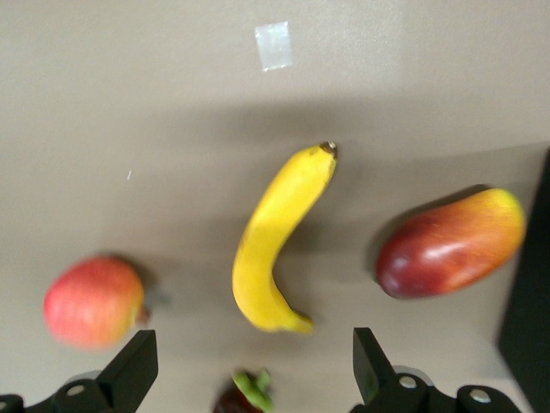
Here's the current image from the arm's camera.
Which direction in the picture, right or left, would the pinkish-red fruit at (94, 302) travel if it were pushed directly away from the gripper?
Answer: left
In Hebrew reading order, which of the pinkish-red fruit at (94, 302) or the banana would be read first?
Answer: the banana
